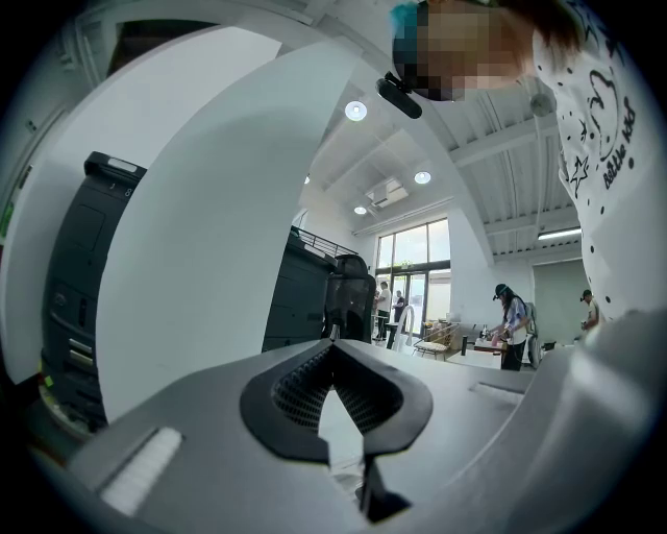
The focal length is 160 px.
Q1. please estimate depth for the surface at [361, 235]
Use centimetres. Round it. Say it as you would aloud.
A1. Seven hundred sixty-one centimetres.

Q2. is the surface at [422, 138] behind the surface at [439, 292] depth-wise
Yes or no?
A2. No.

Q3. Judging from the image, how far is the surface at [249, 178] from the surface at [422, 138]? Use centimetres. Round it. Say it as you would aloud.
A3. One hundred sixty-seven centimetres.

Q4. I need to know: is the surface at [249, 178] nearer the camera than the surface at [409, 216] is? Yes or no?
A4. Yes.

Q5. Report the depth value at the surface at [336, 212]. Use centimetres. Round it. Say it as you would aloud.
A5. Six hundred ninety-seven centimetres.

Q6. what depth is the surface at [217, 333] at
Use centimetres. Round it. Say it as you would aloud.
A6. Fourteen centimetres.

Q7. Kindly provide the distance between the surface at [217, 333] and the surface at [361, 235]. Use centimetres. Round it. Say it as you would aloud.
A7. Seven hundred seventy-six centimetres.

